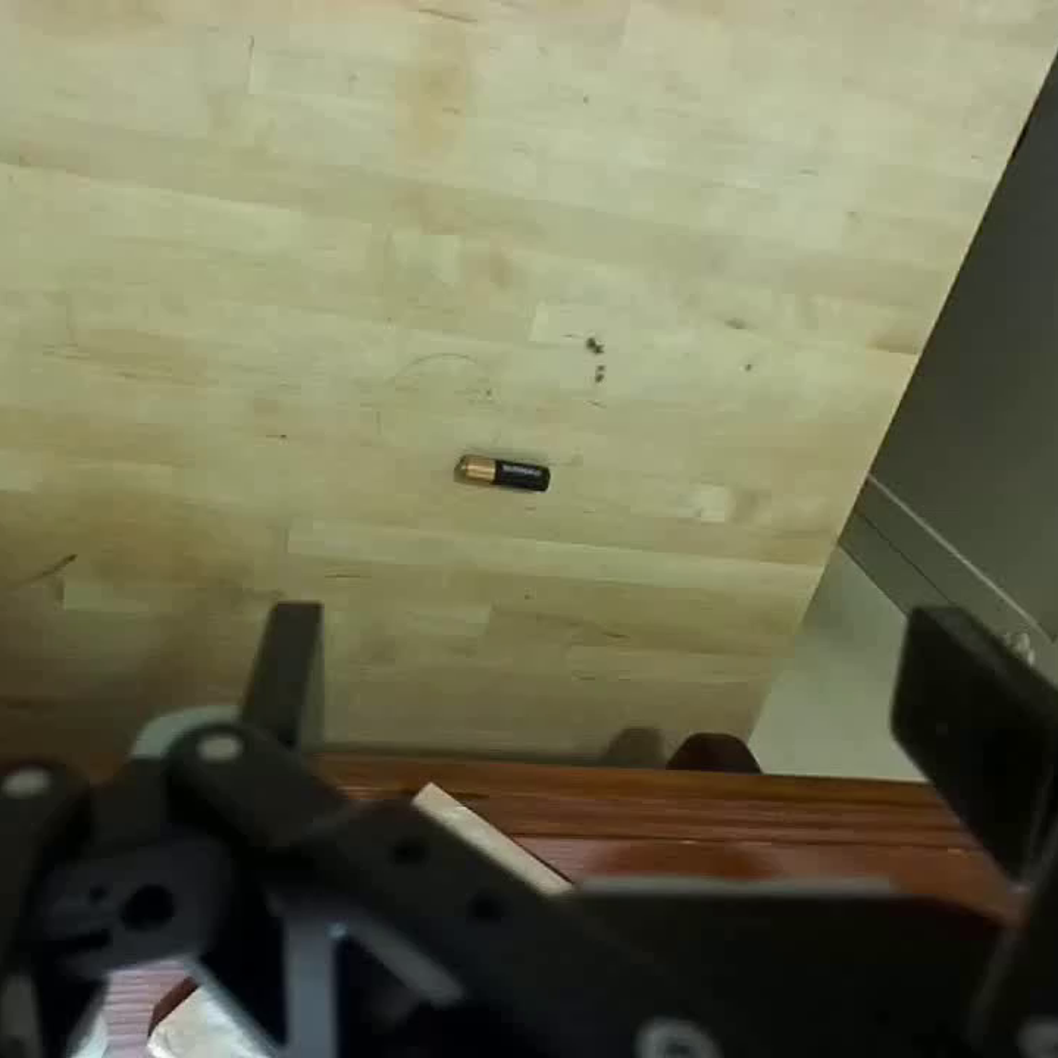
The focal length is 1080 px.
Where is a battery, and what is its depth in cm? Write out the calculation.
Pixel: (503, 470)
Edges: (454, 466), (551, 479)
Span in the image = √((551 − 454)² + (479 − 466)²) = 98 px
True span ≈ 5.5 cm
Depth = focal length × true span ÷ span in the image = 1080 × 5.5 ÷ 98 = 60.6 cm
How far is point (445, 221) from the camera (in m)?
0.52
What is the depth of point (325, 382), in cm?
55.1
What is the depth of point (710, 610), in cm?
67.0
